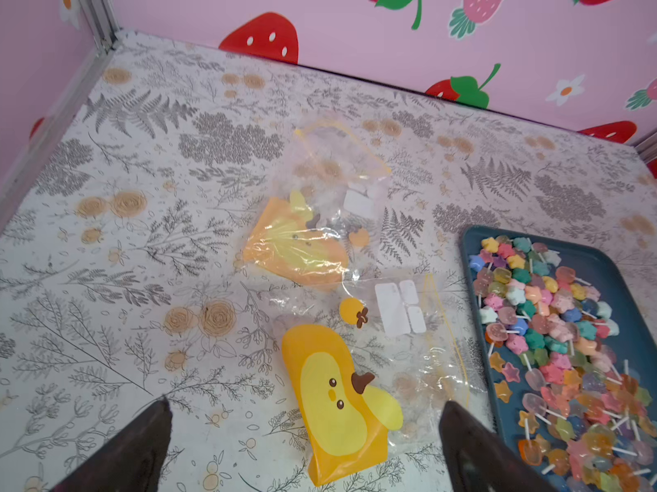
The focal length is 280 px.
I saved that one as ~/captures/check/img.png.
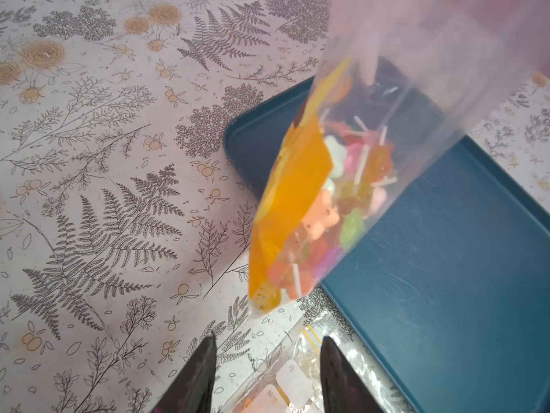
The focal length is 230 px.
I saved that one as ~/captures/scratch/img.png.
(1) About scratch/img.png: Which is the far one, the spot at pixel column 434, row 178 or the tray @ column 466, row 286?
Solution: the spot at pixel column 434, row 178
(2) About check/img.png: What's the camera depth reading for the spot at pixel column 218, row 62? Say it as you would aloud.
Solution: forty-eight centimetres
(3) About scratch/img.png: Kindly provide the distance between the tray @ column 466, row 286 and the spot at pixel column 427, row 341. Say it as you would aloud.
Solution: seven centimetres
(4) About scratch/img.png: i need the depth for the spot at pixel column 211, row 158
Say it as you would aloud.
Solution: twenty-four centimetres
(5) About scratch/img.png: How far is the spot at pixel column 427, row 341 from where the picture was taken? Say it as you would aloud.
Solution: twenty centimetres
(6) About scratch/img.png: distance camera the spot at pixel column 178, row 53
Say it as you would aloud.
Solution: twenty-eight centimetres
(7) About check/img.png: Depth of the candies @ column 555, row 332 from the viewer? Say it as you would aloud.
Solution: thirty-five centimetres
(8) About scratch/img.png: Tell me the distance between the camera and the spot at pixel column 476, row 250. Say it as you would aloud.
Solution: twenty-five centimetres
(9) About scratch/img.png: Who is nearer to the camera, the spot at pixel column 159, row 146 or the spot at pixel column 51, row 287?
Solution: the spot at pixel column 51, row 287
